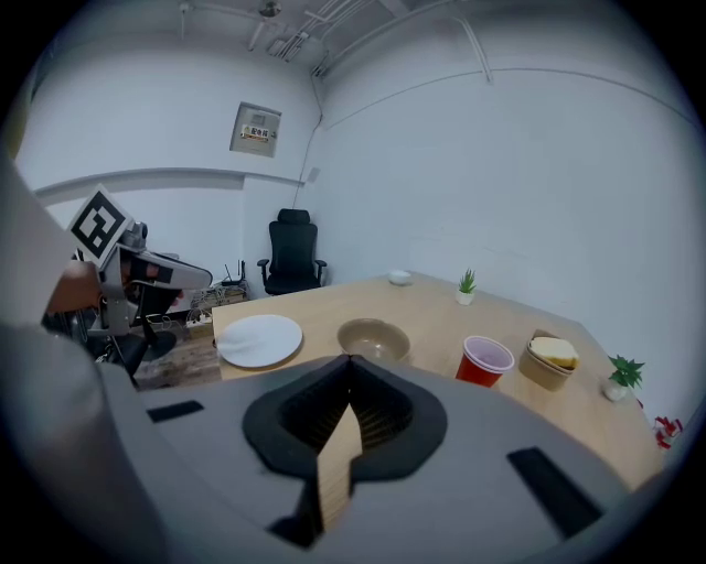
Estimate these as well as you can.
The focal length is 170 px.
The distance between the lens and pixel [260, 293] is 1785mm.
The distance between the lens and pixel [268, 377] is 69mm.
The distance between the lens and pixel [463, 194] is 776mm.
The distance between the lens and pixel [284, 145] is 1474mm.
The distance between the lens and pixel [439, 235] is 914mm.
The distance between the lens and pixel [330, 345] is 295mm.
